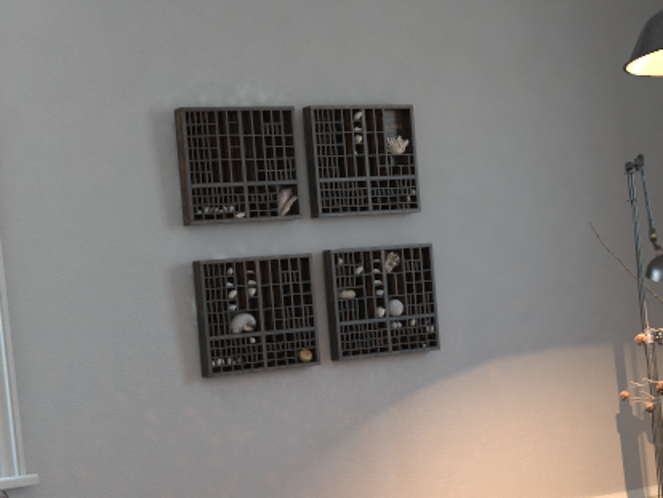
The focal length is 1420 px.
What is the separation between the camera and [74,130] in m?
4.87

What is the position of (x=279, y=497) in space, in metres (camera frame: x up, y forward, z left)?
(-0.90, 5.12, 0.19)

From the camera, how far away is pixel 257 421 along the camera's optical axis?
5.11 metres

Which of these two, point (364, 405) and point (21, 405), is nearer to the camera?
point (21, 405)

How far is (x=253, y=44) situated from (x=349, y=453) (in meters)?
1.56

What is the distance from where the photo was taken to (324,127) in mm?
5336

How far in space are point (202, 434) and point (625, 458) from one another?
2.01 m

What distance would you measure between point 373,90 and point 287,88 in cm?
39

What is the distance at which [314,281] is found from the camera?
17.4 feet

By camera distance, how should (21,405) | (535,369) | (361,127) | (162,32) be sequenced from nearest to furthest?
(21,405) < (162,32) < (361,127) < (535,369)

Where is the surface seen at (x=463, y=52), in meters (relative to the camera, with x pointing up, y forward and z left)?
(0.78, 5.83, -0.52)

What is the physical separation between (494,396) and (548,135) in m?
1.13

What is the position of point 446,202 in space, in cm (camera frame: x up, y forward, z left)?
(18, 569, -45)

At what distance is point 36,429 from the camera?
15.3ft

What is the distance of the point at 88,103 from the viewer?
4.91 m

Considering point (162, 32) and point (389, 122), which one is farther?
point (389, 122)

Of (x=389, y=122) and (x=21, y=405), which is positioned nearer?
(x=21, y=405)

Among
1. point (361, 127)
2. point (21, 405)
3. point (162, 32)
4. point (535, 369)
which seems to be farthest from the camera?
point (535, 369)

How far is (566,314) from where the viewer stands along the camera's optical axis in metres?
5.96

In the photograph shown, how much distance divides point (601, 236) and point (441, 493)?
137cm

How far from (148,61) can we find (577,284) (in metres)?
2.09

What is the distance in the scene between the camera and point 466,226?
18.8ft

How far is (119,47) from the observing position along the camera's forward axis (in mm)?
4998
